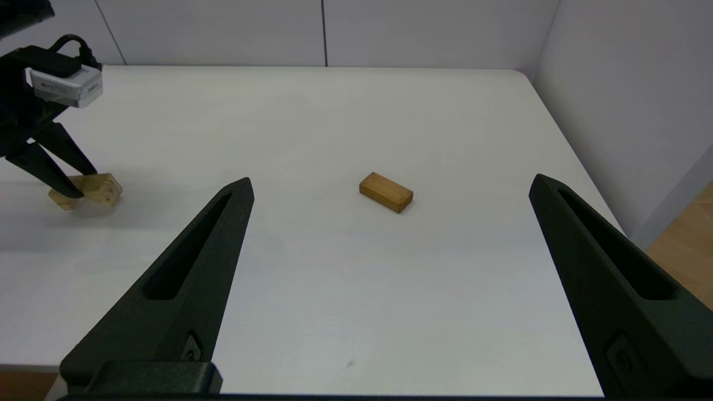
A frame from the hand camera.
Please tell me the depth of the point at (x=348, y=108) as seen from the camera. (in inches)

Estimated at 23.8 in.

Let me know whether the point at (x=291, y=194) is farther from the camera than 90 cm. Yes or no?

no

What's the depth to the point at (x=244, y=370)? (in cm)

About 29.4 cm.

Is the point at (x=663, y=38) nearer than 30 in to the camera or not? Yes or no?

yes

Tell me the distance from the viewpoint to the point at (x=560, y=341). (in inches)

Close to 12.2 in.

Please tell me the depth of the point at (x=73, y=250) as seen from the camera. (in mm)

384 mm, roughly.

